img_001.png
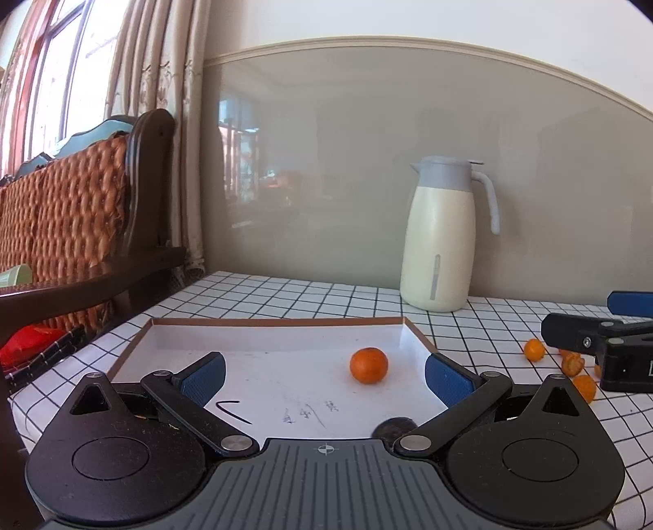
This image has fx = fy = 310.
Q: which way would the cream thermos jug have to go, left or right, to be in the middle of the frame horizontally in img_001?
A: left
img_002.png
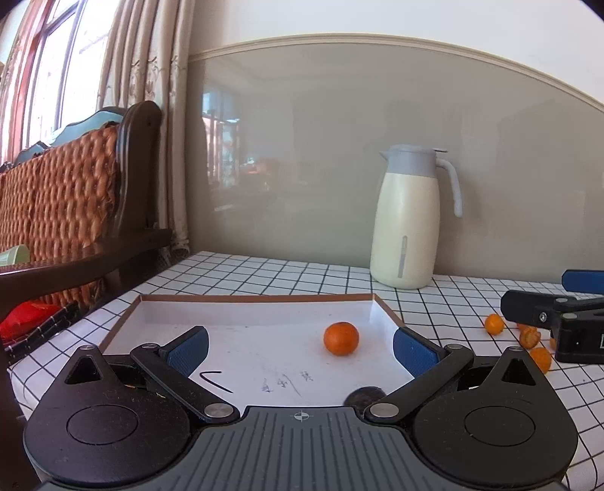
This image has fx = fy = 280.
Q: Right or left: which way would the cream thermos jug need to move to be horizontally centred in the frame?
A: left
